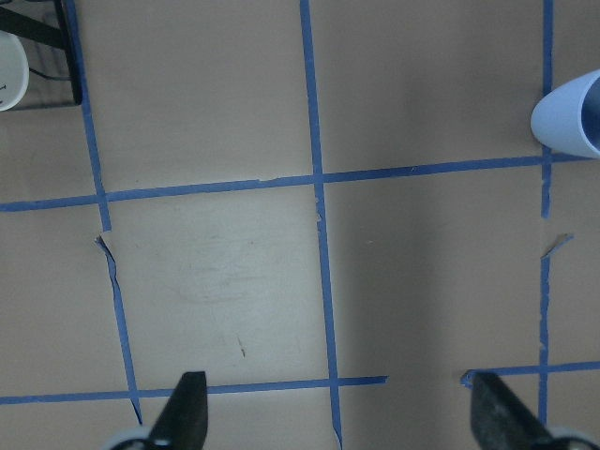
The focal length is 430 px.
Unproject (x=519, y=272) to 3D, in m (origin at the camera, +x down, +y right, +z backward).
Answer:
(0.053, 0.238, -0.478)

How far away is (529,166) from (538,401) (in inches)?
10.85

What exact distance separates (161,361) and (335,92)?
36.9 centimetres

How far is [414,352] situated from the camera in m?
0.50

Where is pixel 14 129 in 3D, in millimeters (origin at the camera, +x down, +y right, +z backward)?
(-103, -316, -472)

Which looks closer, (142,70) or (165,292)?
(142,70)

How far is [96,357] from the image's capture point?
520 millimetres

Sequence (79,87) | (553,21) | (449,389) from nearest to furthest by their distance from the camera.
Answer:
(553,21) → (79,87) → (449,389)

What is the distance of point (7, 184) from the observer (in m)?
0.48

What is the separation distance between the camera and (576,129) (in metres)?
0.35

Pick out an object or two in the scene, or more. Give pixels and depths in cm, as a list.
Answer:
- table (339,416): 52.0 cm

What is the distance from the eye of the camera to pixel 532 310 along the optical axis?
48.5cm

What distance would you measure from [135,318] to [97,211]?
0.13 meters

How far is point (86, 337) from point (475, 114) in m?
0.51

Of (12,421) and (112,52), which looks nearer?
(112,52)

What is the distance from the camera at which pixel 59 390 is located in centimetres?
53.0

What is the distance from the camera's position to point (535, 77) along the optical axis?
1.442 ft

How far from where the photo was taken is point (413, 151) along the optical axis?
1.506 ft
